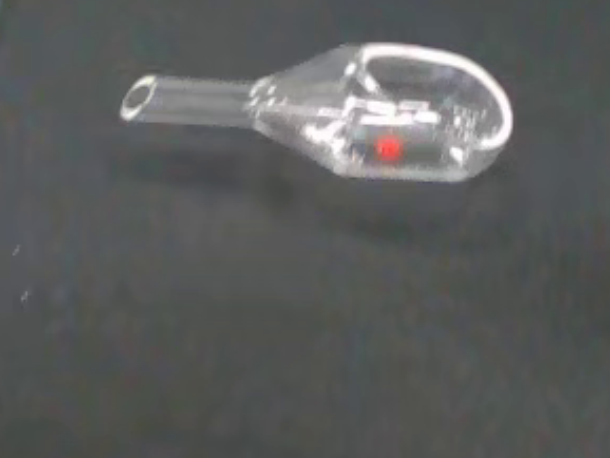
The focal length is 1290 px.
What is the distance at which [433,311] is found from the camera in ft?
1.118

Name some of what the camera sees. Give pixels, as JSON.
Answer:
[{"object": "small clear scoop", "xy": [368, 123]}]

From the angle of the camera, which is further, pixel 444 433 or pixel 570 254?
pixel 570 254

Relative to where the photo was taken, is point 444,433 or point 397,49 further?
point 397,49

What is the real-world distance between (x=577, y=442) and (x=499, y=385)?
2.4cm

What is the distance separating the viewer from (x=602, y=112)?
391 millimetres

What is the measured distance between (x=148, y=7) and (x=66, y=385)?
13.4 cm

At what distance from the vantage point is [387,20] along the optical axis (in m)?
0.405

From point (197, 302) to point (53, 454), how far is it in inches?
2.19

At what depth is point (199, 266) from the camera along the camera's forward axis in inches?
13.45

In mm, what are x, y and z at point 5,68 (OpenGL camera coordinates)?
(-86, 46, -376)

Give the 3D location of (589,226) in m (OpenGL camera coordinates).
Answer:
(0.080, 0.001, -0.363)

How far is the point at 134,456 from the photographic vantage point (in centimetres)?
30.6

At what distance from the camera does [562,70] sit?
15.75 inches

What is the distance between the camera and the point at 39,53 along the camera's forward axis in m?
0.382

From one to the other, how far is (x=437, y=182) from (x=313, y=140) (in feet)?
0.123

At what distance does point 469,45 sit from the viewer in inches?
15.82

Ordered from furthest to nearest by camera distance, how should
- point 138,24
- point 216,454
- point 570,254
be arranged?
point 138,24 → point 570,254 → point 216,454
